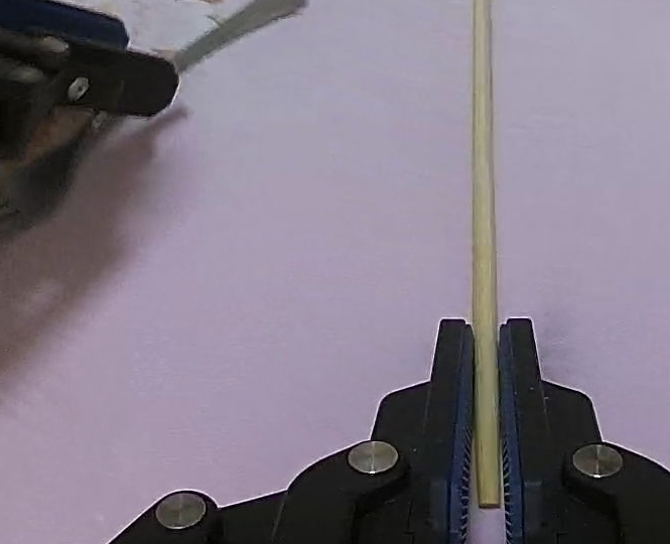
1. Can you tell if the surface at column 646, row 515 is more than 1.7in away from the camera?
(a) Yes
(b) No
(a)
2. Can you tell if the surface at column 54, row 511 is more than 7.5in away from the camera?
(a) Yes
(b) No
(b)
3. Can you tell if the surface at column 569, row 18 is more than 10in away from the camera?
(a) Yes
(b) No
(b)
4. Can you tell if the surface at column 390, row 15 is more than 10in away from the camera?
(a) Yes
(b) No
(b)
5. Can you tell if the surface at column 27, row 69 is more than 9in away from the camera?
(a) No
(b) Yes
(a)
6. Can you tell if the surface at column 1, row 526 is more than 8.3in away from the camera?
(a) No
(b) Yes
(a)
